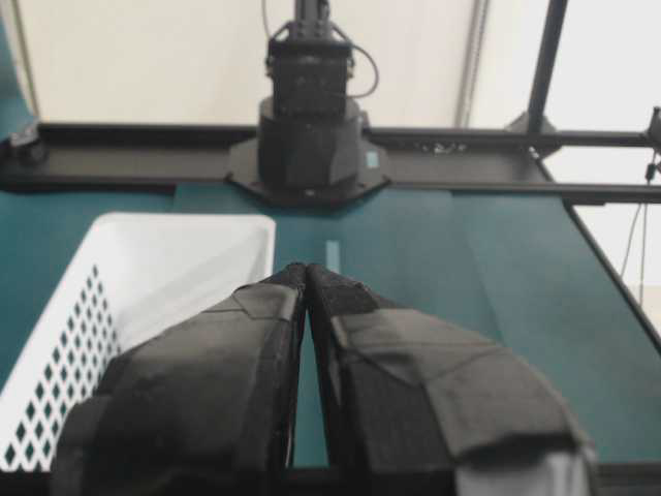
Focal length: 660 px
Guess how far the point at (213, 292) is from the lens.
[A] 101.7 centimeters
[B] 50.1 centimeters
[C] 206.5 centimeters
B

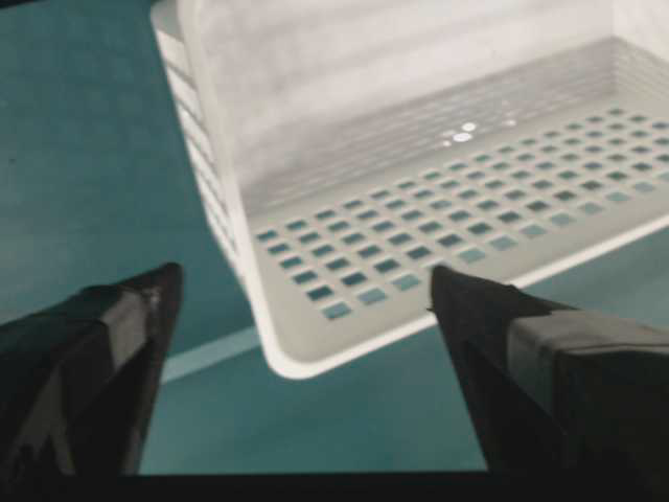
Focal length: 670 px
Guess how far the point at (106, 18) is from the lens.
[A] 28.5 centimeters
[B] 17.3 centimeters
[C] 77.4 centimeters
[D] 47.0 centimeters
A

